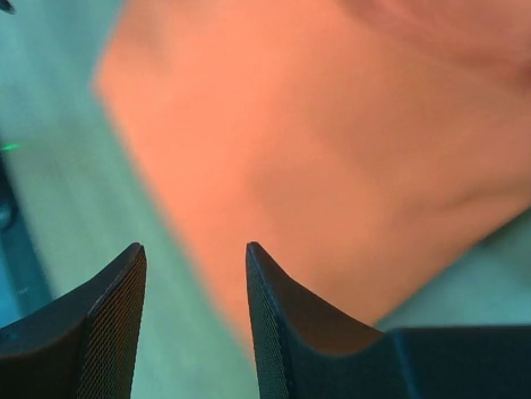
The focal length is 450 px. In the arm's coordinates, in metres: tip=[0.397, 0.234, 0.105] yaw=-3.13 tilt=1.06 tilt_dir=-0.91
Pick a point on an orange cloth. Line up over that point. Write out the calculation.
Orange cloth: pixel (340, 94)
Spot straight below the gripper: (333, 221)
Offset right in the image ≈ 0.004 m
Offset up in the image ≈ 0.057 m
Image right, in the arm's axes = (cos(yaw), sin(yaw)) = (cos(-3.13), sin(-3.13)) = (-1.000, -0.012)
Image up, in the arm's axes = (-sin(yaw), cos(yaw)) = (0.012, -1.000)
Move = offset right × image right + offset up × image up = 0.004 × (-1.000, -0.012) + 0.057 × (0.012, -1.000) = (-0.003, -0.057) m
Target = tip + move = (0.397, 0.234) + (-0.003, -0.057) = (0.394, 0.177) m
Distance to move = √((-0.003)² + (-0.057)²) = 0.057 m
Lined up before moving (within 0.02 m)? 0.057 ≥ 0.02, so no
